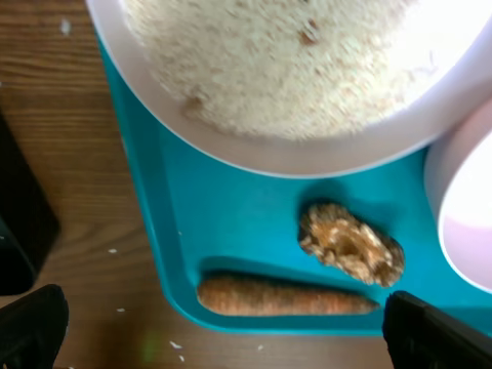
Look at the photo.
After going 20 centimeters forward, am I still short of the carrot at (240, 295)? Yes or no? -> no
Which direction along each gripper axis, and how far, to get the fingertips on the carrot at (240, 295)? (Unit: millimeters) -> right: 10 millimeters, down: 98 millimeters and forward: 103 millimeters
